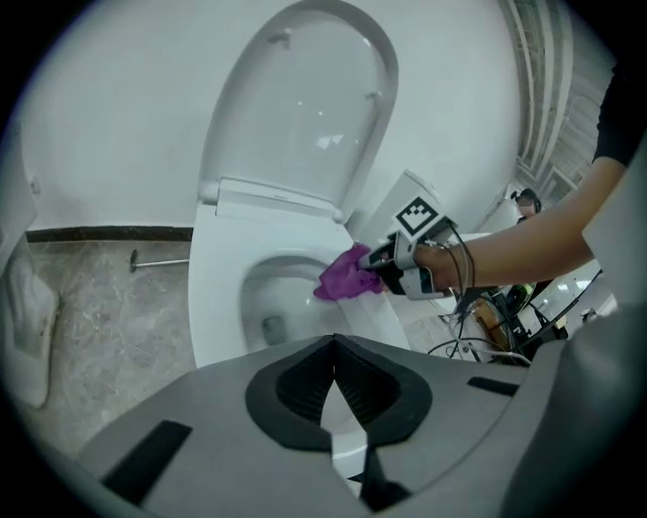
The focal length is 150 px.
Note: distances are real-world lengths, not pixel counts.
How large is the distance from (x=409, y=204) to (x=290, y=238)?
0.25m

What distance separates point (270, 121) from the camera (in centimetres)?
24.9

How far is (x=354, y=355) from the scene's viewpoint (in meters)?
0.08

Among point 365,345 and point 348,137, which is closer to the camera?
point 365,345

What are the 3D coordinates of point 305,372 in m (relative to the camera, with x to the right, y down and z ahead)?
(-0.013, 0.063, 0.072)

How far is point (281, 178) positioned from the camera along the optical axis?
13.78 inches

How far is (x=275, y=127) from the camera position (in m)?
0.26

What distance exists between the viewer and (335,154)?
1.204 ft

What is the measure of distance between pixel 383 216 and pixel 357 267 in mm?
502

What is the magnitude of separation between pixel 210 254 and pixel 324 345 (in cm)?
22.5

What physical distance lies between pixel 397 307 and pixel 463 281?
0.55 m

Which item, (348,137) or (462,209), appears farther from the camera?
(462,209)

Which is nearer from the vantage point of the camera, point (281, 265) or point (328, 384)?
point (328, 384)

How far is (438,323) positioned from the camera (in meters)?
1.22

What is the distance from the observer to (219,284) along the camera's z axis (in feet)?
0.61

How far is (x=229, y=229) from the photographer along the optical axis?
25.8 cm

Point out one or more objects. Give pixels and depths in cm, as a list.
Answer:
- cloth (346, 272): 32.4 cm

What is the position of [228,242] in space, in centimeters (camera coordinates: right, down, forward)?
(-17.6, -2.8, 24.0)
